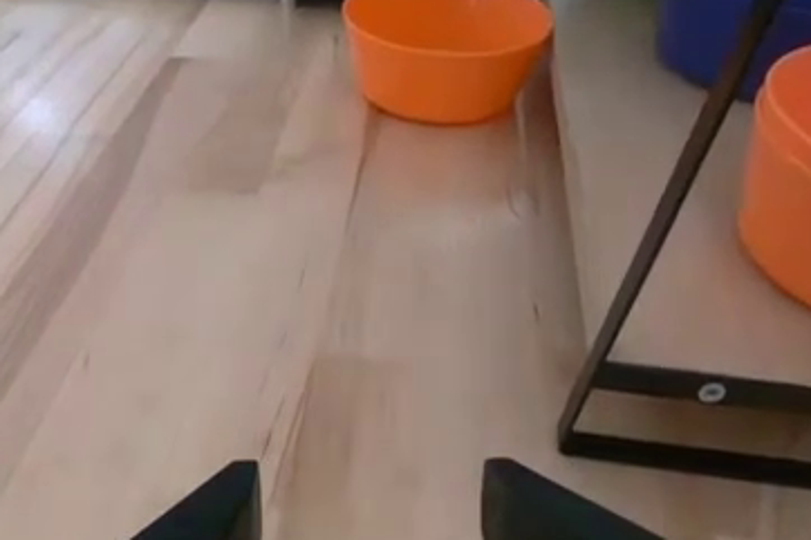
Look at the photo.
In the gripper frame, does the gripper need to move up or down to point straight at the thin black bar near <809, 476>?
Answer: down
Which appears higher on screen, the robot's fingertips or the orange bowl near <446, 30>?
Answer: the orange bowl near <446, 30>
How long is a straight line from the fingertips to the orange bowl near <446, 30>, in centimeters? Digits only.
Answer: 42.3
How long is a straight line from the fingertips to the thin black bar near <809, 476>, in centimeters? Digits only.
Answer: 21.4
